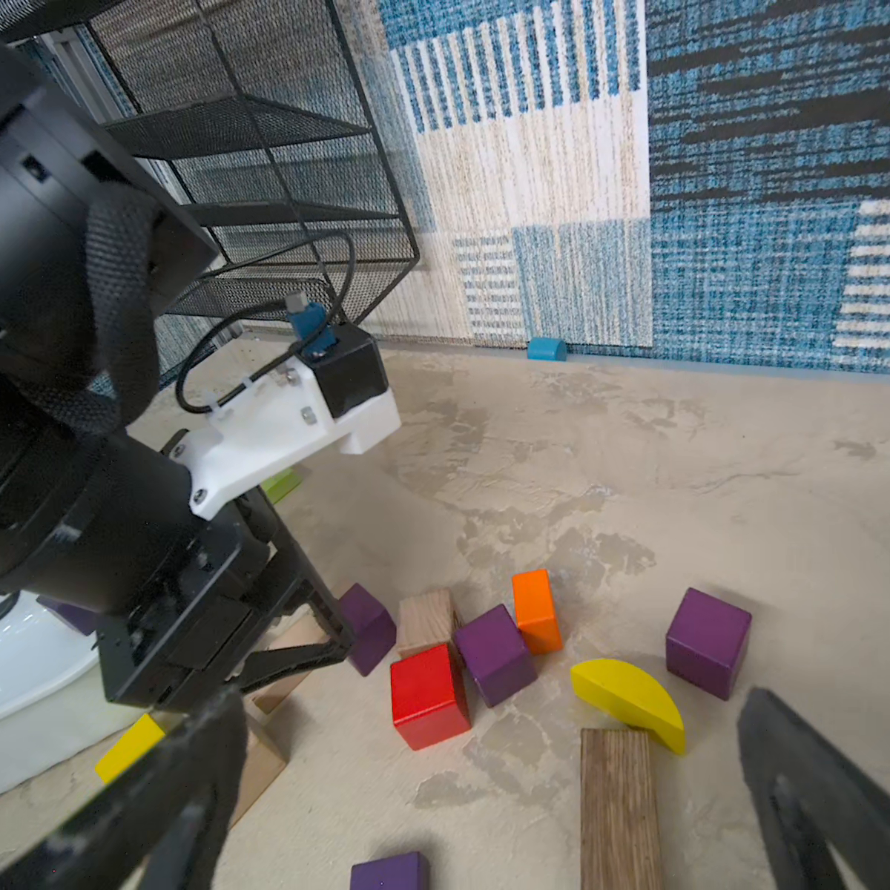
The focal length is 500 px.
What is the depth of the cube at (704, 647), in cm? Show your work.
True span ≈ 3.8 cm
Edge pixels: (690, 682), (724, 602)
Span in the image = sqrt((724 - 690)^2 + (682 - 602)^2) = 87 px
Depth = focal length * true span / span in the image = 500 * 3.8 / 87 = 21.8 cm
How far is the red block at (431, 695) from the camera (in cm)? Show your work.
True span ≈ 3.4 cm
Edge pixels: (392, 711), (462, 684)
Span in the image = sqrt((462 - 392)^2 + (711 - 684)^2) = 75 px
Depth = focal length * true span / span in the image = 500 * 3.4 / 75 = 22.7 cm
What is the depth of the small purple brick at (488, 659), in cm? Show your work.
True span ≈ 2.9 cm
Edge pixels: (469, 670), (523, 641)
Span in the image = sqrt((523 - 469)^2 + (670 - 641)^2) = 61 px
Depth = focal length * true span / span in the image = 500 * 2.9 / 61 = 23.8 cm
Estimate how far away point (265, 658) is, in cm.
22.4
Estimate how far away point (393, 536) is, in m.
0.359
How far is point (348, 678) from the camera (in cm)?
28.6
